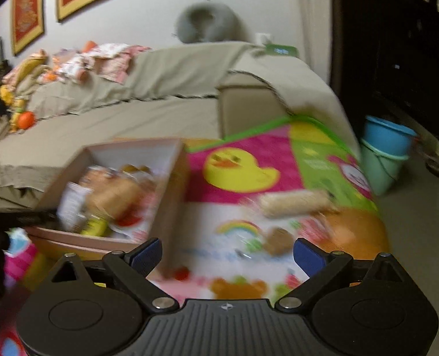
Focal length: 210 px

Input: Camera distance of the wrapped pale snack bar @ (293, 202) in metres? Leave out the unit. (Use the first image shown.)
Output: 0.261
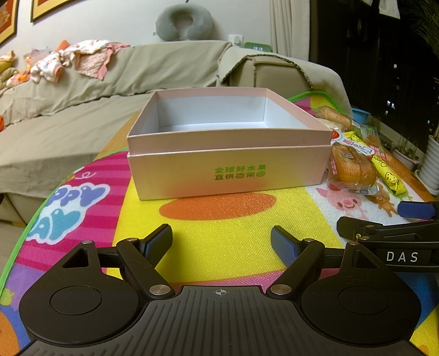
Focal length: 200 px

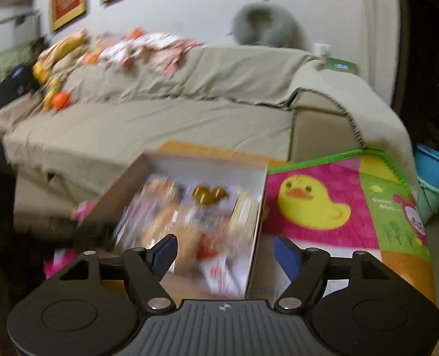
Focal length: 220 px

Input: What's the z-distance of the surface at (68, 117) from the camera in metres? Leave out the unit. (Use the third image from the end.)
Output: 1.053
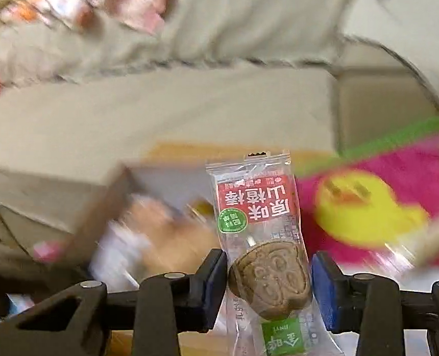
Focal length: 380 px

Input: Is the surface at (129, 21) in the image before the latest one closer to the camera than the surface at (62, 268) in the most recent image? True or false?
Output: False
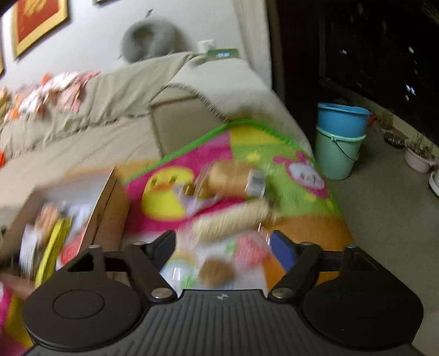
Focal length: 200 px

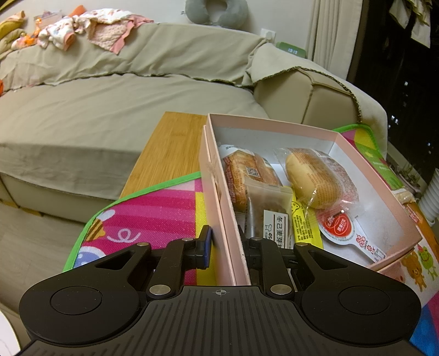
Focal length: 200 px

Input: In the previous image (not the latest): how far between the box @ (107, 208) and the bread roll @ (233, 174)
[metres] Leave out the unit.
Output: 0.171
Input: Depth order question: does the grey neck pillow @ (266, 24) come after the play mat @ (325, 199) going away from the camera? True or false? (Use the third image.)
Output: True
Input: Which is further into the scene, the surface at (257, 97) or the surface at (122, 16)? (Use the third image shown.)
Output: surface at (122, 16)
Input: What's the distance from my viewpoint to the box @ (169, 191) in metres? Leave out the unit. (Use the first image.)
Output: 0.242
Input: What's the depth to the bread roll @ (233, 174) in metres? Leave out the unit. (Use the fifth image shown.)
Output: 0.274
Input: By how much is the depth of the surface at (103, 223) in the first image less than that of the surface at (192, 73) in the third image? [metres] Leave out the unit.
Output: 0.803
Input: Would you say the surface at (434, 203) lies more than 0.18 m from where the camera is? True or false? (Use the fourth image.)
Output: True
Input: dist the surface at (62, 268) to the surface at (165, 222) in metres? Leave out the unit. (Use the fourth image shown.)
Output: 0.123
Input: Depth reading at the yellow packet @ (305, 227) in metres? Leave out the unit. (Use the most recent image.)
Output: 0.178
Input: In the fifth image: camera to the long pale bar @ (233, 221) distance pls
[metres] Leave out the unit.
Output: 0.233
